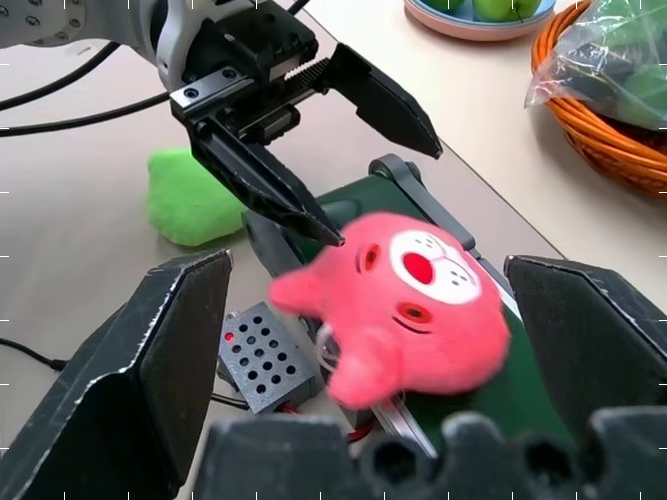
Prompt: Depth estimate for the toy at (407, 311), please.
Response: It's roughly 198 mm from the lens.

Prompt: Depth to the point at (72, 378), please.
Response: I'd say 58 mm.

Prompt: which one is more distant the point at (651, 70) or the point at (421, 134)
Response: The point at (651, 70) sits farther back.

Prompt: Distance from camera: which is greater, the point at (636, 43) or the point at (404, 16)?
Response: It's the point at (404, 16).

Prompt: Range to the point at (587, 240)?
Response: It's about 352 mm away.

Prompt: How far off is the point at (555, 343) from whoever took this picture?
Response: The camera is 82 mm from the point at (555, 343).

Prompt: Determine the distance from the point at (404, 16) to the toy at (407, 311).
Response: Around 493 mm.

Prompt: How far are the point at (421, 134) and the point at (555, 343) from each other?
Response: Just about 160 mm.

